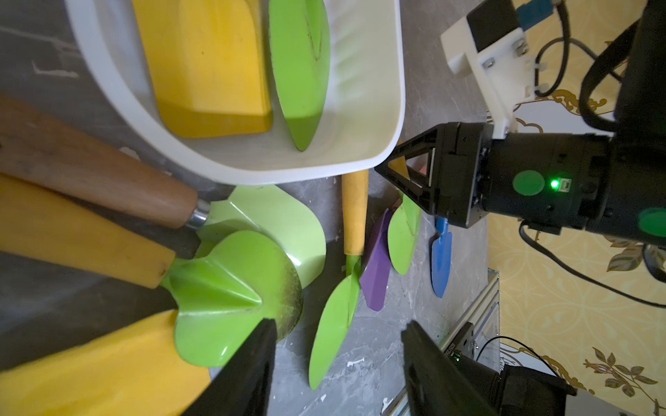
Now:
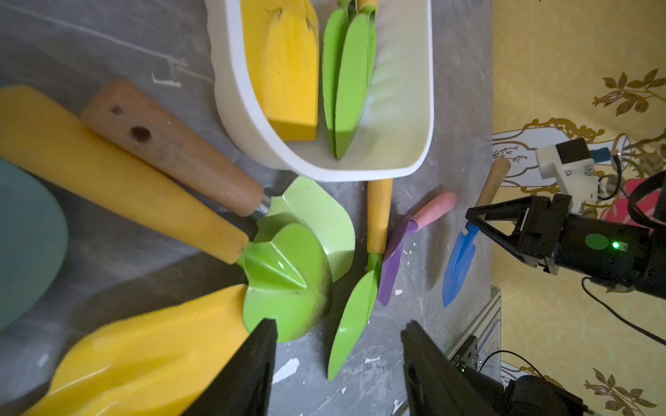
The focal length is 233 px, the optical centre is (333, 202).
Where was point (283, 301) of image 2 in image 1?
[230, 320]
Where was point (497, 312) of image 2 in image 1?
[495, 295]
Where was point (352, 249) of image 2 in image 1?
[322, 250]
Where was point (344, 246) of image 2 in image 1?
[312, 248]
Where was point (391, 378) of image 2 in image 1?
[378, 377]
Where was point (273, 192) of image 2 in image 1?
[219, 195]
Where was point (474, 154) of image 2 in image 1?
hidden
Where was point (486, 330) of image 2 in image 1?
[484, 315]
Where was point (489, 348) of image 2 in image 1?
[488, 331]
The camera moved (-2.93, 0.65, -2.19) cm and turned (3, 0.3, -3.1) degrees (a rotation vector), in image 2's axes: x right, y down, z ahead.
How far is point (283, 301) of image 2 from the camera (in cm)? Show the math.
Match in image 1: (230, 320)
Lens distortion: small
Corrected for the turn = (230, 320) rotated by (-3, -0.3, 3.1) degrees = (219, 330)
Parallax in x = 219 - 283 = -64 px
Pixels from centre = 219 - 333 = -114 px
Depth = (focal length * move right - pixels from centre * move ahead) / parallax = (233 * (-2.93) - (-114) * (-2.19)) / (-64) = (-682.69 - 249.66) / (-64) = -932.35 / (-64) = 14.6 cm
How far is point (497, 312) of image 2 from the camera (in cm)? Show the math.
Match in image 1: (495, 295)
Lens distortion: small
Corrected for the turn = (495, 295) rotated by (-3, -0.3, 3.1) degrees = (491, 318)
Parallax in x = 491 - 497 = -6 px, too small to triangulate
Estimated depth: about 58.1 cm
